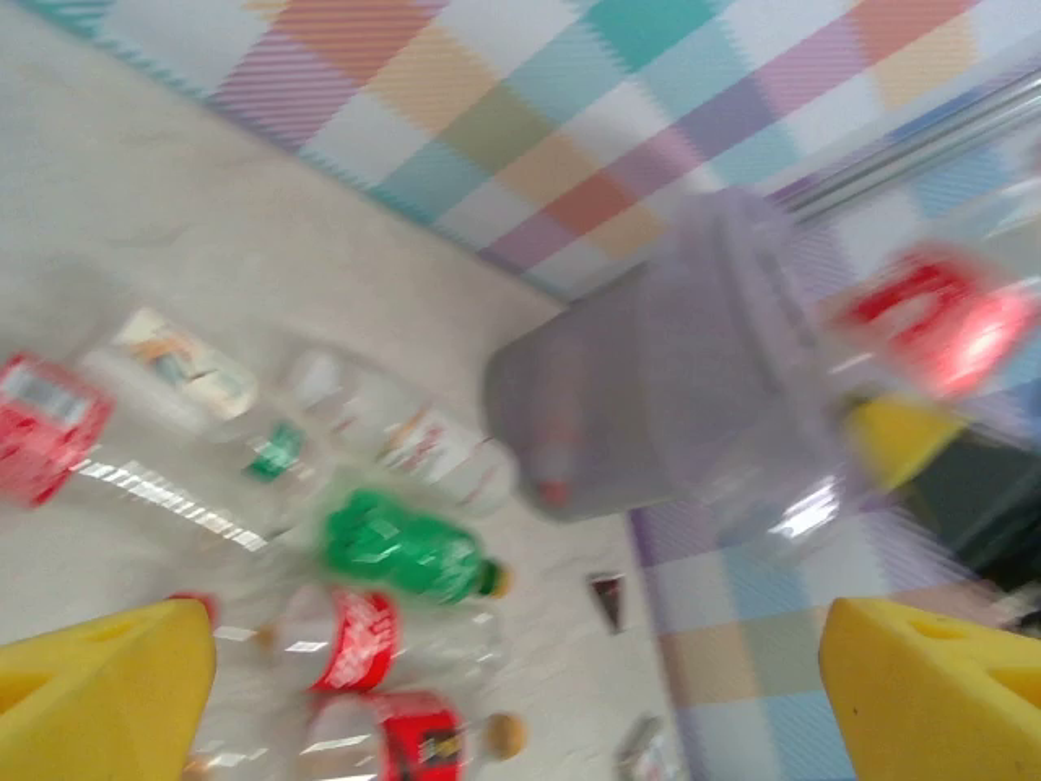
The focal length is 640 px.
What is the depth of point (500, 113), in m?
0.605
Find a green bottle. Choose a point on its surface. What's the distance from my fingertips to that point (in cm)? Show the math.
Where the fingertips would meet: at (516, 634), depth ~ 9.3 cm
Green bottle: at (378, 541), depth ~ 42.2 cm
Forward = object depth - fingertip depth = 42.2 - 9.3 = 32.9 cm
Right of the fingertips ~ -8.9 cm
Down from the fingertips ~ 6.3 cm
Straight-line distance = sqrt(forward**2 + right**2 + down**2) = sqrt(32.9**2 + (-8.9)**2 + 6.3**2) = 34.7 cm
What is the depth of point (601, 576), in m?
0.713
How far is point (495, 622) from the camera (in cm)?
48.4
